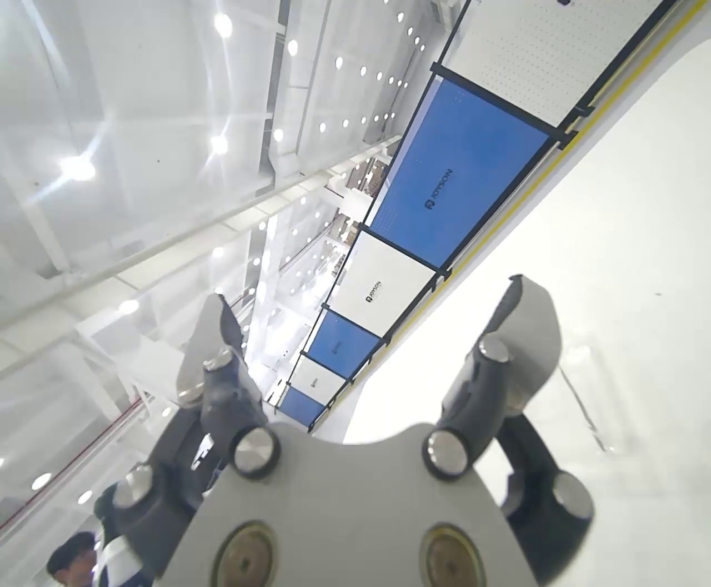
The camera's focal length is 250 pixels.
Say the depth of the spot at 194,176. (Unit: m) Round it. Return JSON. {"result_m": 3.71}
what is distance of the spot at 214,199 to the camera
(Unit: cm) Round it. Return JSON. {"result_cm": 426}
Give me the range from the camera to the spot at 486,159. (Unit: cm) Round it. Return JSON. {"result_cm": 203}
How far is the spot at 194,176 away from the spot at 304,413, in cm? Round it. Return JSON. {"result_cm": 441}
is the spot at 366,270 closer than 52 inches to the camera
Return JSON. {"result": false}
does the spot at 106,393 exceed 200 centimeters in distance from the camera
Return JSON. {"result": true}
